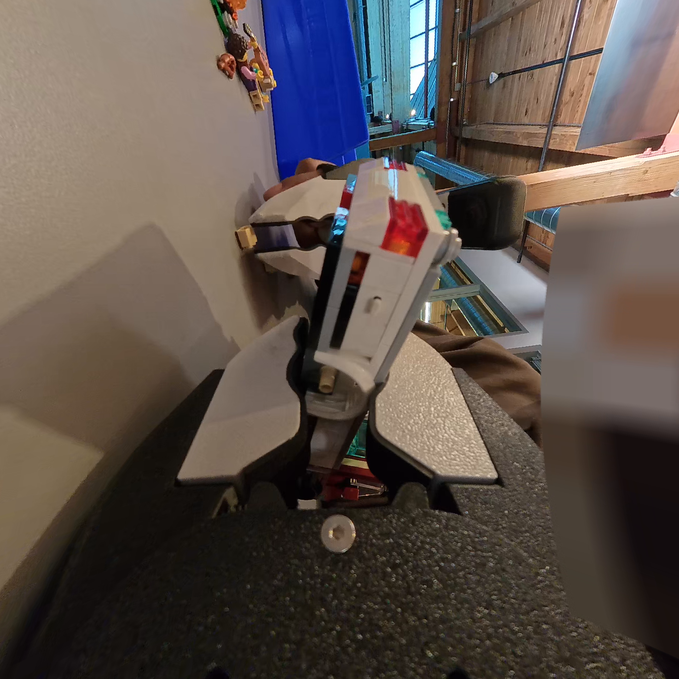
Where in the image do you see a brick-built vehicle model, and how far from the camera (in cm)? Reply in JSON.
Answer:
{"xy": [371, 294], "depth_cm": 7.0}

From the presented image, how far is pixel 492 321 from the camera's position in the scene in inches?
133.26

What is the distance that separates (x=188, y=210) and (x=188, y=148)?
0.033 m

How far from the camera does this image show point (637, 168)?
161.5cm

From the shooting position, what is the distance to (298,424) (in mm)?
74

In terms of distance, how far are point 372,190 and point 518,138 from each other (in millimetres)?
4753

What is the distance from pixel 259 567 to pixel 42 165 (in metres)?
0.096

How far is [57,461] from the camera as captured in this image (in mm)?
59

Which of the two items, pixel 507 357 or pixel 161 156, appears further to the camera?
pixel 507 357

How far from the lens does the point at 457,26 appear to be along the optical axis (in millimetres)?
4497

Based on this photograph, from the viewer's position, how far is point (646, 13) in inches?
55.26

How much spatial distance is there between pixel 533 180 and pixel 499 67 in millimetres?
3980

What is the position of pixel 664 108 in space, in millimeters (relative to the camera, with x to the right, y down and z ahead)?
(1884, -1341, 1653)

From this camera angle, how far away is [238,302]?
161 mm

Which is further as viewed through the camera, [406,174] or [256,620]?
[406,174]

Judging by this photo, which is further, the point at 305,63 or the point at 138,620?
the point at 305,63

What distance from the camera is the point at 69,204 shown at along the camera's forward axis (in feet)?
0.229

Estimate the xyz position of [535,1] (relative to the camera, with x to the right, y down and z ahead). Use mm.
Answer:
(2173, -3741, 3157)
